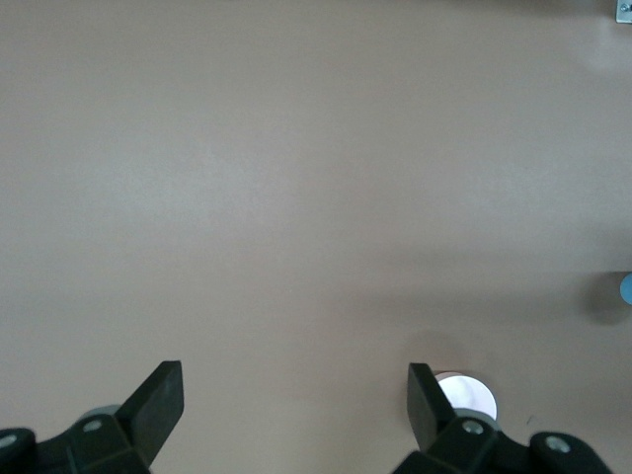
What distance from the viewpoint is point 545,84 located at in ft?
1.985

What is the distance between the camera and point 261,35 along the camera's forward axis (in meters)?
0.602

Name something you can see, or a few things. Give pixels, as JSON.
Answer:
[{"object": "blue cups", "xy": [626, 287]}]

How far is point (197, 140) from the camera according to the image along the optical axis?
0.612 meters

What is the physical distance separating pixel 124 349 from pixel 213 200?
0.948 feet

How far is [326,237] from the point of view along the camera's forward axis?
0.621 m

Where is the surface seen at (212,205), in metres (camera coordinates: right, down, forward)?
(-0.172, -0.057, 0.618)

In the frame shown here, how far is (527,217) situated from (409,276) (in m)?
0.215

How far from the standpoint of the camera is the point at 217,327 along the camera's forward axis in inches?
24.82

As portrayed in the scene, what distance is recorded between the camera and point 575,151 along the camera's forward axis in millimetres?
611

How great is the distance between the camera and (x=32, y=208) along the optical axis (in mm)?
619

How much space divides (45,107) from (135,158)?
165 millimetres

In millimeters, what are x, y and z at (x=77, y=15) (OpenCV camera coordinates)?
(-382, -357, 601)

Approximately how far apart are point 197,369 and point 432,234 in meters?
0.447

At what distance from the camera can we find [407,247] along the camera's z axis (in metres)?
0.622
